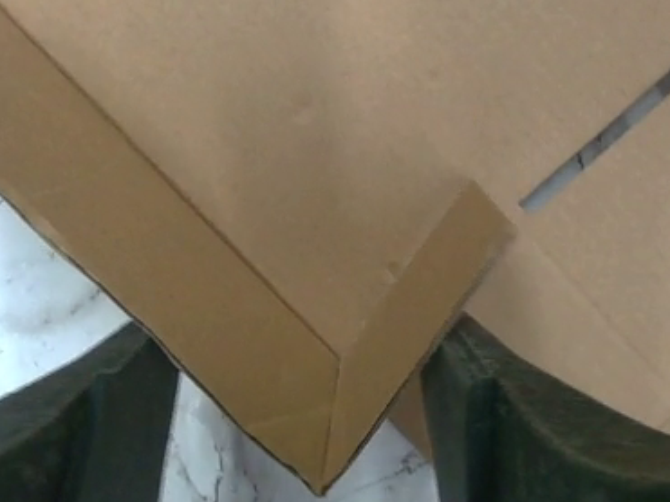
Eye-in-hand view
camera depth of pixel (31, 143) (millimeters): 139
pixel (13, 297) distance from pixel (271, 421) (millimeters): 88
depth to pixel (569, 295) (millimeters): 176
